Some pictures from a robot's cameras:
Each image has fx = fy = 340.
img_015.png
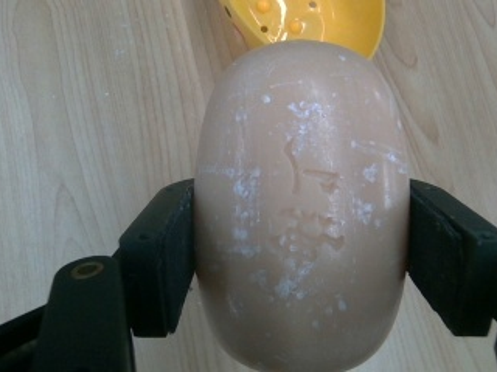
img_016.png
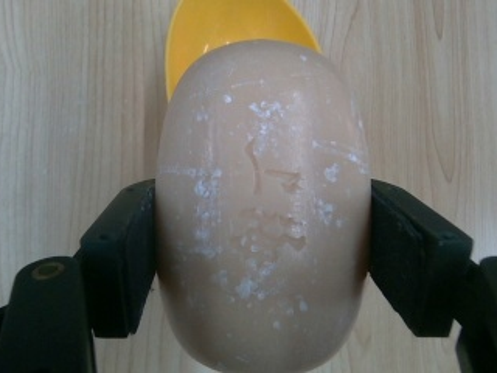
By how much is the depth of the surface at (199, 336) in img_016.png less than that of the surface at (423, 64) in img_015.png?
13.7 cm
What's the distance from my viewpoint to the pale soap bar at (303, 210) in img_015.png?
Around 6.9 cm
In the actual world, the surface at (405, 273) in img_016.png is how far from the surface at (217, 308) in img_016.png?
Around 4.1 cm
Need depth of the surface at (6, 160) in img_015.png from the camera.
Around 19.8 cm
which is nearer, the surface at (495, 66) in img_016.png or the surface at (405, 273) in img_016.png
The surface at (405, 273) in img_016.png
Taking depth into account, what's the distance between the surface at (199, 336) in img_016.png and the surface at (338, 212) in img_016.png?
Around 4.0 cm
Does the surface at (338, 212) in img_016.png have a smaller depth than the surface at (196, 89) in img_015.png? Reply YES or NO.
YES
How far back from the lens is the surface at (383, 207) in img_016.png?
Around 8.0 cm
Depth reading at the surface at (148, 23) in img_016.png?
Around 20.1 cm
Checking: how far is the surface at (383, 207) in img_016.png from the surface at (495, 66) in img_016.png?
Around 23.6 cm
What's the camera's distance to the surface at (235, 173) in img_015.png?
Around 7.2 cm
